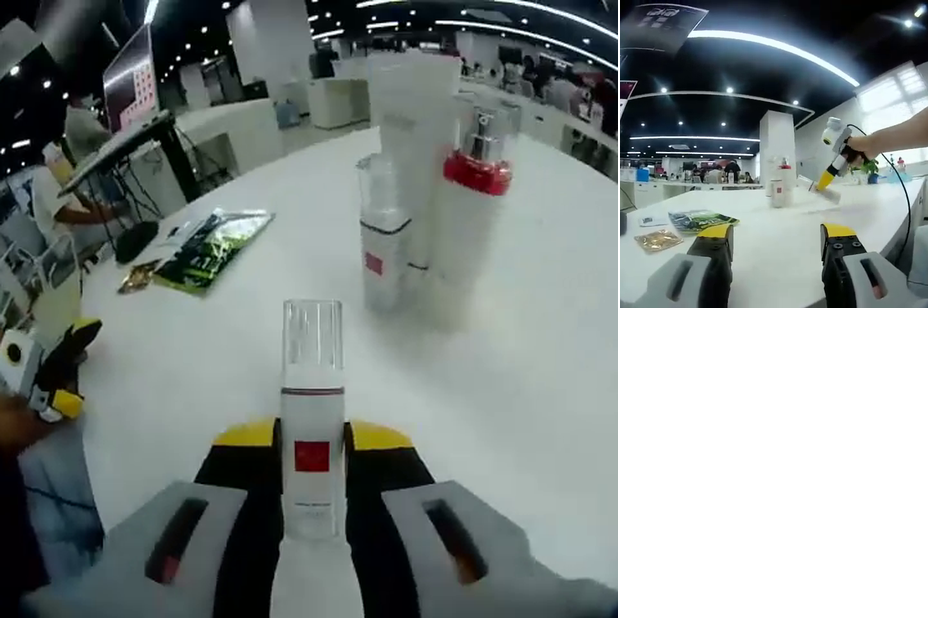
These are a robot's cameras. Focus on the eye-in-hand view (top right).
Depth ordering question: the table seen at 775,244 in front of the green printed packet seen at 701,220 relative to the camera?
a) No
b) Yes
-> b)
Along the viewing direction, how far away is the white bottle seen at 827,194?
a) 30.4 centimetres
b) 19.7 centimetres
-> a)
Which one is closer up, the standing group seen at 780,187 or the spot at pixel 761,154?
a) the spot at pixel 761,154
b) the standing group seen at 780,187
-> b)
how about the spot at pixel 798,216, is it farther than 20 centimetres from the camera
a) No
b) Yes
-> b)
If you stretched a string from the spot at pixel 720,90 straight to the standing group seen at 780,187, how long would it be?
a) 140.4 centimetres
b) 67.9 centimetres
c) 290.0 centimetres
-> c)
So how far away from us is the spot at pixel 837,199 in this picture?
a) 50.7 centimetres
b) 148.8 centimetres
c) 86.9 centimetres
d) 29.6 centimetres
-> d)
